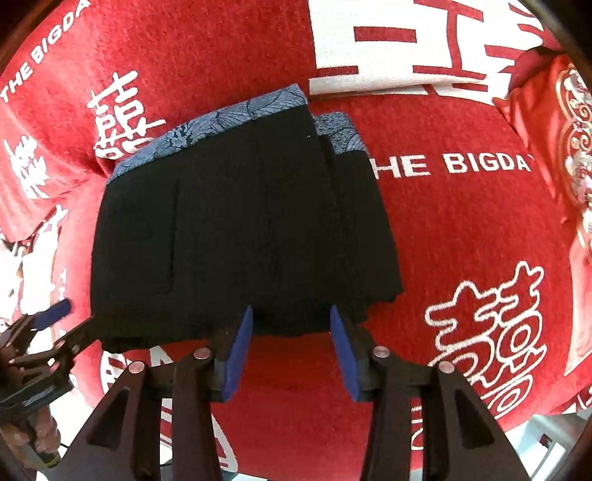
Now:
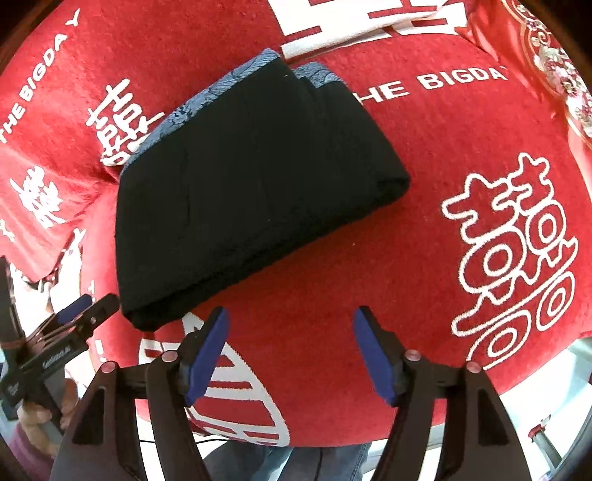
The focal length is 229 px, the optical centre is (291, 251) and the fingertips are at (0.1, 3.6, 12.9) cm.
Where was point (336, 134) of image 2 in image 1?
[346, 220]
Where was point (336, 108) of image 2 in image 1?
[352, 191]
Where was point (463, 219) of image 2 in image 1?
[441, 326]
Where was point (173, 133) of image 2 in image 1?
[168, 157]
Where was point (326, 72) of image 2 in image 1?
[350, 134]
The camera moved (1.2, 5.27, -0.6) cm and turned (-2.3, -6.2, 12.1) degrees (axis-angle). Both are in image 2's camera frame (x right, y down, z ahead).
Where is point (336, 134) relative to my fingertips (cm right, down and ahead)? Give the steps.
Match in image 1: (346, 220)
Lens distortion: too large to triangulate
Estimated depth ≈ 14.3 cm
Right of the camera ≈ 3.1 cm
Down from the camera ≈ -8.1 cm
Offset = (right, down, depth) - fingertips = (3.1, -8.1, 14.3) - (0.1, 3.6, 12.9) = (3.0, -11.7, 1.4) cm
Would the fingertips close on that exact spot? no
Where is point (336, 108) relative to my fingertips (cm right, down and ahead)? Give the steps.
Match in image 1: (352, 191)
Lens distortion: too large to triangulate
Estimated depth ≈ 14.9 cm
Right of the camera ≈ 3.5 cm
Down from the camera ≈ -10.9 cm
Offset = (right, down, depth) - fingertips = (3.5, -10.9, 14.9) - (0.1, 3.6, 12.9) = (3.4, -14.5, 2.0) cm
Would the fingertips close on that exact spot? no
